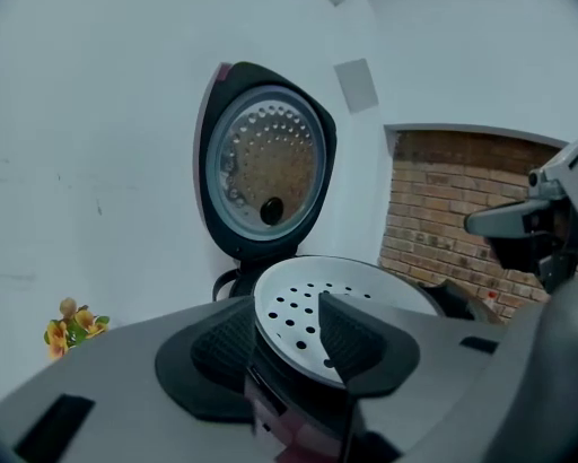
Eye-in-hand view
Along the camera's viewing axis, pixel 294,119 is 229 millimeters out.
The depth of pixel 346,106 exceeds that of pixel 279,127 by 435 millimeters.
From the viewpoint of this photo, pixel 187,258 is 350 millimeters away.
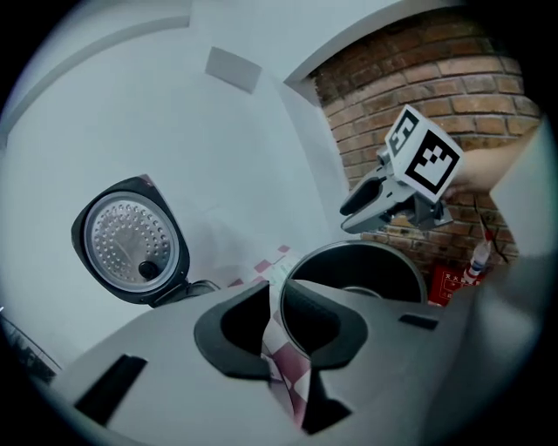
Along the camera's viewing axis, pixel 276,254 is 586 millimeters out.
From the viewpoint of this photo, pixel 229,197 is 478 millimeters away.
